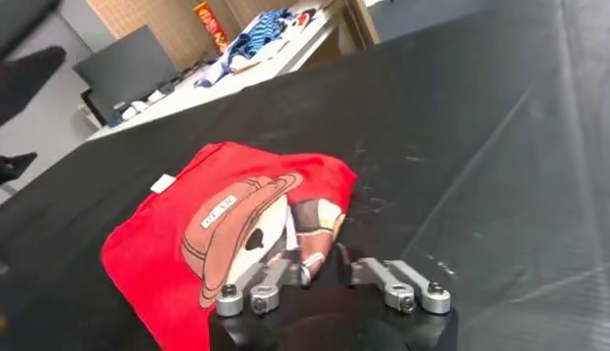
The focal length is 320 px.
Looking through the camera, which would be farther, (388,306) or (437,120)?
(437,120)

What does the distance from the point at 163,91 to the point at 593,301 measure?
1403mm

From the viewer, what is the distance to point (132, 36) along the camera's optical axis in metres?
1.32

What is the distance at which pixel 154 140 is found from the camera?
767 millimetres

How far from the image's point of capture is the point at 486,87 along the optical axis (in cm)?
29.5

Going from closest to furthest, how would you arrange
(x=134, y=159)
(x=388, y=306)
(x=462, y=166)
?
(x=388, y=306) → (x=462, y=166) → (x=134, y=159)

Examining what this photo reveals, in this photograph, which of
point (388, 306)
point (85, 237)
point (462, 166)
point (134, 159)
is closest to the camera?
point (388, 306)

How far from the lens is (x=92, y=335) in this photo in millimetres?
300

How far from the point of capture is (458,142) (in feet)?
0.85

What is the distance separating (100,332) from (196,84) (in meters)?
0.93

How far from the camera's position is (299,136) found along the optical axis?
0.41 m

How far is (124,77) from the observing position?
132.0 cm

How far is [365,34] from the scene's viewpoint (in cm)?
98.0

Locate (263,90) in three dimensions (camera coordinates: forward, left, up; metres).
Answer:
(0.641, 0.089, 0.185)

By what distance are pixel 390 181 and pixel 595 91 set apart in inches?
6.33

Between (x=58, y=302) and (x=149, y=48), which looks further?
(x=149, y=48)

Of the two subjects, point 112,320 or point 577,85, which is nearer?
point 577,85

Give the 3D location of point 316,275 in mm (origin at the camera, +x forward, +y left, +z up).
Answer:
(242, -8, -73)

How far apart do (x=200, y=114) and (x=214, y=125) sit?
14.2 cm

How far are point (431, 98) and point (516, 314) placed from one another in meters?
0.23

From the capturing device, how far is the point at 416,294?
153mm

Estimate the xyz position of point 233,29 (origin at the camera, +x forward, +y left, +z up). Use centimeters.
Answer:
(145.8, 34.6, 70.8)

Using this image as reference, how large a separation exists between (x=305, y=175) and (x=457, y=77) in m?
0.20
